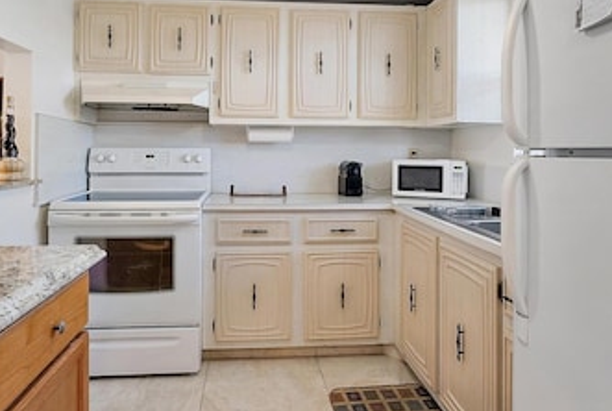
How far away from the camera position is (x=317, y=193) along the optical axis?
3201 millimetres

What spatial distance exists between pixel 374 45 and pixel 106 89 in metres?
1.73

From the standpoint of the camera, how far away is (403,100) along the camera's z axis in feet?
9.50

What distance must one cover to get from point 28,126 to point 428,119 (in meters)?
2.32

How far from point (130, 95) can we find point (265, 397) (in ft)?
5.98

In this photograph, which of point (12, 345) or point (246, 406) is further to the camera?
point (246, 406)

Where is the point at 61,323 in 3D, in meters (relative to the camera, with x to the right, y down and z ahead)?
(-0.61, 0.28, 1.07)

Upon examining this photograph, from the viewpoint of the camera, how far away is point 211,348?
2598 millimetres

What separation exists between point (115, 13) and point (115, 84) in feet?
1.57

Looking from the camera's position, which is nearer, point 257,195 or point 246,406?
point 246,406

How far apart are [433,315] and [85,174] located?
2296mm

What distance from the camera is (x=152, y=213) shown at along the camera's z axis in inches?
92.0

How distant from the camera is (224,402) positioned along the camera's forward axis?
2.22 m

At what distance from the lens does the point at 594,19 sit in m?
0.87

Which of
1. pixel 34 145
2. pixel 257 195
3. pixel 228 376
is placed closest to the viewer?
pixel 34 145

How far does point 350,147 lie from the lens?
3183 millimetres

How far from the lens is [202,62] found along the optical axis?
2.65 metres

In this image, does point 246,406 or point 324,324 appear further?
point 324,324

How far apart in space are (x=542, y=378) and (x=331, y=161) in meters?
2.22

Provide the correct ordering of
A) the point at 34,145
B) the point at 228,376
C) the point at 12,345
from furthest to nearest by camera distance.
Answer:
the point at 228,376
the point at 34,145
the point at 12,345

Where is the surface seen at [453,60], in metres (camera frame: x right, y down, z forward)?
(0.84, -0.85, 2.48)

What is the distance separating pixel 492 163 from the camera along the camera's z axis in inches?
105

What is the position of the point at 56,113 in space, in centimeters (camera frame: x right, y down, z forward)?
(-142, -53, 231)
